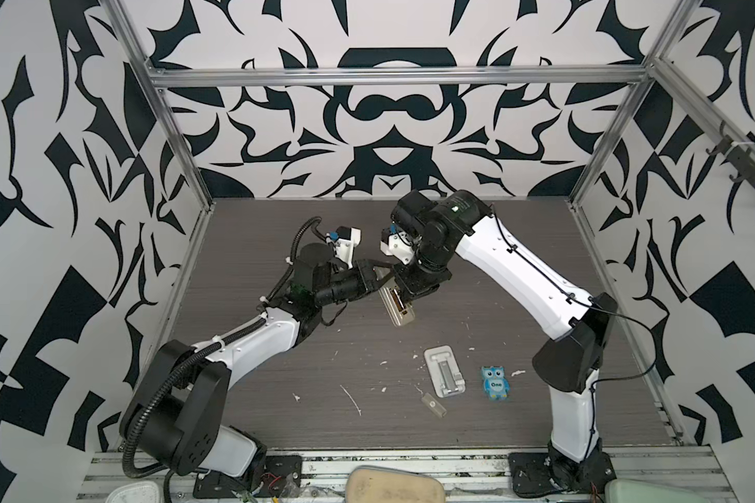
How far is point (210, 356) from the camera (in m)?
0.477
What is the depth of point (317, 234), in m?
0.775
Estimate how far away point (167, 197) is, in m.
1.070
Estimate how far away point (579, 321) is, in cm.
48.3
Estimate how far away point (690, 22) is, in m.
0.837
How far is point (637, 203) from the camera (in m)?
1.000
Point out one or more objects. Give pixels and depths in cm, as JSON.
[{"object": "remote battery cover", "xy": [429, 400], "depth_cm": 84.4}, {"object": "blue owl figurine", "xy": [495, 384], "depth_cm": 85.1}]
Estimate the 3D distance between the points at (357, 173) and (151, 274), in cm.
62.9
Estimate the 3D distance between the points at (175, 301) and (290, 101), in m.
0.618
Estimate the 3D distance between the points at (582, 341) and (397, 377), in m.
0.495
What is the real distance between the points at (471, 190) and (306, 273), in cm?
76.7
